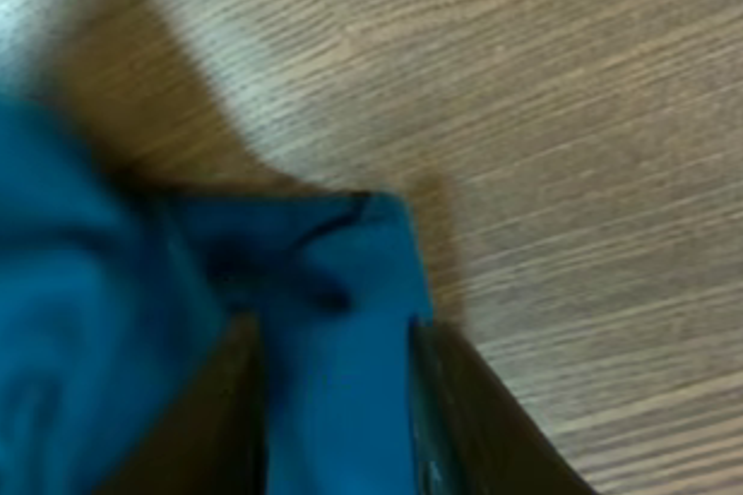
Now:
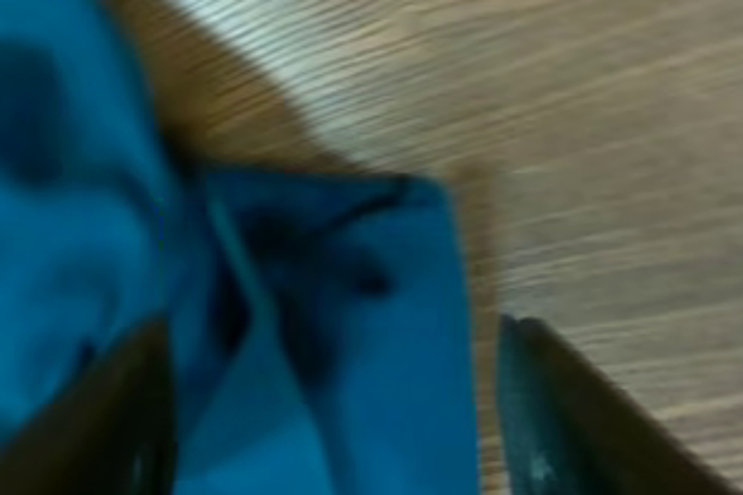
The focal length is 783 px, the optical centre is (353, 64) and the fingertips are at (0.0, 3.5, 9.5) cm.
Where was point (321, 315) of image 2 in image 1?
[281, 339]
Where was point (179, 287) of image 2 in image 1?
[139, 321]
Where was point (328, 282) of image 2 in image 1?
[288, 305]
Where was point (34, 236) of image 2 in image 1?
out of view
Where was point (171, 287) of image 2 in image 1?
[132, 321]
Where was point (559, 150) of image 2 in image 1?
[511, 155]
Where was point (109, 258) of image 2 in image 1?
[65, 303]
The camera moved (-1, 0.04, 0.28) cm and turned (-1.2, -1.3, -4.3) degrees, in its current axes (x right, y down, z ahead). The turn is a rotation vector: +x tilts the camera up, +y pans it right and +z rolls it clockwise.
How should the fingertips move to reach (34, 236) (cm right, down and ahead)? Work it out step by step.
Match in image 1: out of view, so can't triangulate
Depth by eye ~ 22.6 cm
Right of the camera = (x - centre x) * depth / focal length = (34 - 353) * 22.6 / 783 = -9.2 cm
Down from the camera = (y - centre y) * depth / focal length = (236 - 64) * 22.6 / 783 = 5.0 cm
From the fingertips = (right, down, depth) - fingertips = (-9.2, 5.0, 22.6) - (0.0, 3.5, 9.5) = (-9.2, 1.5, 13.1) cm
Is that point where the fingertips would close? no
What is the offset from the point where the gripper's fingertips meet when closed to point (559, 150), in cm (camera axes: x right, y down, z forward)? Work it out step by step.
Match in image 1: (511, 155)
Lens distortion: small
Without the rotation = (511, 155) rotated by (1.2, 1.3, 4.3) degrees = (522, 151)
Disparity in x = 522 - 559 = -37 px
Pixels from centre = 522 - 353 = 169 px
Depth = (focal length * move right - pixels from centre * move ahead) / disparity = (783 * (-1) - 169 * 0.28) / (-37) = (-783 - 47.32) / (-37) = -830.32 / (-37) = 22.4 cm
Right of the camera = (x - centre x) * depth / focal length = (559 - 353) * 22.4 / 783 = 5.9 cm
Down from the camera = (y - centre y) * depth / focal length = (150 - 64) * 22.4 / 783 = 2.5 cm
From the fingertips = (right, down, depth) - fingertips = (5.9, 2.5, 22.4) - (0.0, 3.5, 9.5) = (5.9, -1.0, 12.9) cm
Is that point where the fingertips would close? no
